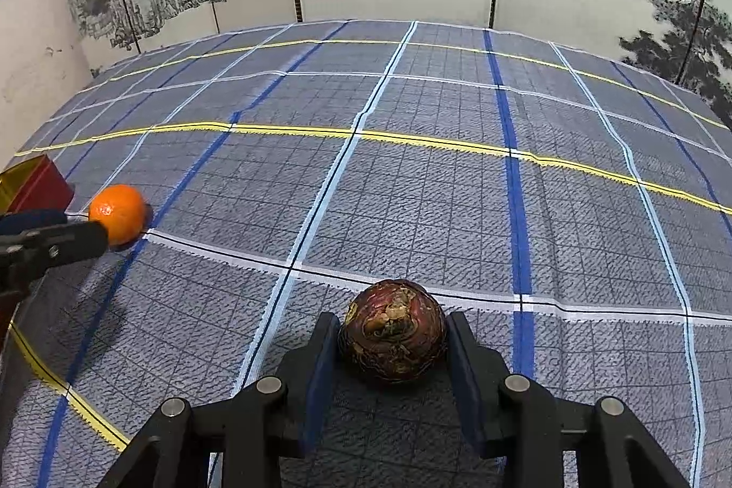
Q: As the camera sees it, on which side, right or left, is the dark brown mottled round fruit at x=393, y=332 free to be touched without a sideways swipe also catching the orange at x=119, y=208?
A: right
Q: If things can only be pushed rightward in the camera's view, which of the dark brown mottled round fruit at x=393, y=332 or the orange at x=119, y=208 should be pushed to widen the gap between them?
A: the dark brown mottled round fruit
